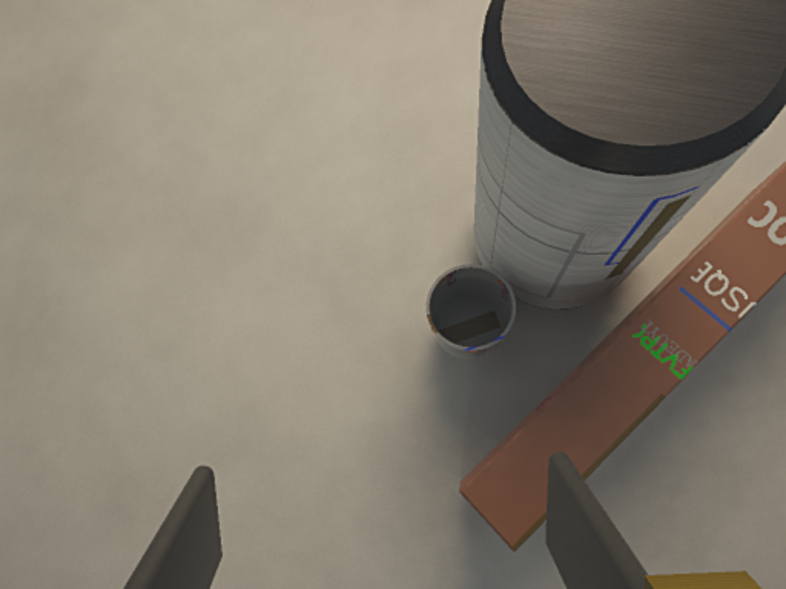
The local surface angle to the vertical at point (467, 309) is 90°.
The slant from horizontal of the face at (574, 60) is 0°.
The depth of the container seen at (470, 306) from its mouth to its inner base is 32 millimetres.
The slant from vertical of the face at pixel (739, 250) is 90°.
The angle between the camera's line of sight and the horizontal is 73°.
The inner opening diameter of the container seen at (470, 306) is 29 millimetres.
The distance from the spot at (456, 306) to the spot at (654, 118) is 126 millimetres.
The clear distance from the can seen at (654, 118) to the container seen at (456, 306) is 4 millimetres.
